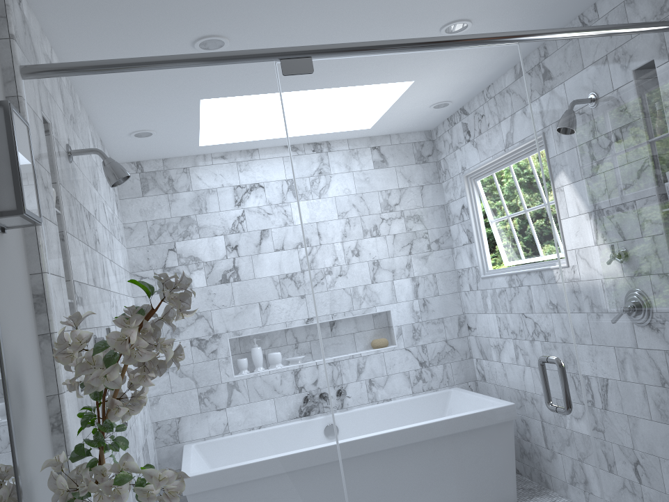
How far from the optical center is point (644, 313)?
4.71 metres

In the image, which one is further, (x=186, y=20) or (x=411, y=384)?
(x=411, y=384)

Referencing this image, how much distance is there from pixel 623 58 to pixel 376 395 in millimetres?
3919

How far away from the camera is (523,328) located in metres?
5.40

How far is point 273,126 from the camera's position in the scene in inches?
273

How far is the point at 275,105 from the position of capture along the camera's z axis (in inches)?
278

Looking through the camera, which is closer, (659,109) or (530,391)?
(530,391)

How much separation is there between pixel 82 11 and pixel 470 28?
1.63 metres

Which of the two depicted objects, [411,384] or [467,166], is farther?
[467,166]

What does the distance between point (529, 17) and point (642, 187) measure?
3065 millimetres

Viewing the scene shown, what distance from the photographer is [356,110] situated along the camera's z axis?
7043mm

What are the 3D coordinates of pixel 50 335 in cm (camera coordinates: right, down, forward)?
(-75, 22, 163)

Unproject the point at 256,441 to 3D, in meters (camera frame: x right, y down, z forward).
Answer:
(-0.69, 1.69, 5.47)

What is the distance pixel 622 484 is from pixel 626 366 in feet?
2.77

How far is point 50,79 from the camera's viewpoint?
5.72m

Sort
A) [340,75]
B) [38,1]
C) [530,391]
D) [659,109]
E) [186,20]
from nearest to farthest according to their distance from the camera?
[38,1]
[186,20]
[530,391]
[659,109]
[340,75]

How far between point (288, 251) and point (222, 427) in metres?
1.87

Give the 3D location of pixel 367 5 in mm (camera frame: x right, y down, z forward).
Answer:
(125, -943, 2379)

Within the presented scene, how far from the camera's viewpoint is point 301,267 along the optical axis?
6317 millimetres

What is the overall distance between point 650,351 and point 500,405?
3.92 ft

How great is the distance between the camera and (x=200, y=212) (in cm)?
668

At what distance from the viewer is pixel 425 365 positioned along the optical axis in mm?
5807

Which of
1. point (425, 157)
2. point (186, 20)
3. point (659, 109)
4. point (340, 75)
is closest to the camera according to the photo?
point (186, 20)
